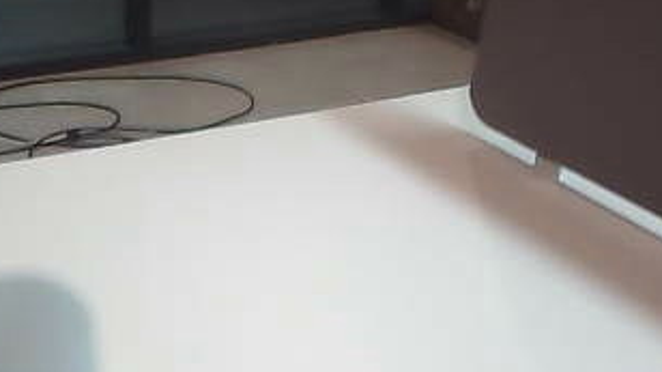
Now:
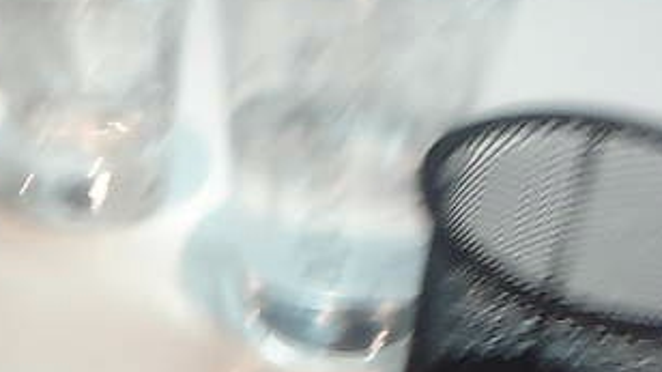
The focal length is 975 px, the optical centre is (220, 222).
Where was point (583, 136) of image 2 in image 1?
out of view
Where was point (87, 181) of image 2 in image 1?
out of view
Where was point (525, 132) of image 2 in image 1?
out of view
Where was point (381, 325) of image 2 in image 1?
out of view
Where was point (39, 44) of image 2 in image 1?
out of view
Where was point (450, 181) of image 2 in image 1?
out of view
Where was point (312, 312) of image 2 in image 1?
out of view
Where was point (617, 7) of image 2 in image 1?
out of view
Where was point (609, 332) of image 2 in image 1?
out of view
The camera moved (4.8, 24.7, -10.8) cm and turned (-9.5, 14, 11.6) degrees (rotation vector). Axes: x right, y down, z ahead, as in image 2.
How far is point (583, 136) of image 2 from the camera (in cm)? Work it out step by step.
Match in image 1: out of view, so can't triangulate
Depth ≈ 27.5 cm
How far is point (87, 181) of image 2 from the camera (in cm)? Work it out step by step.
Match in image 1: out of view, so can't triangulate
Depth ≈ 36.6 cm
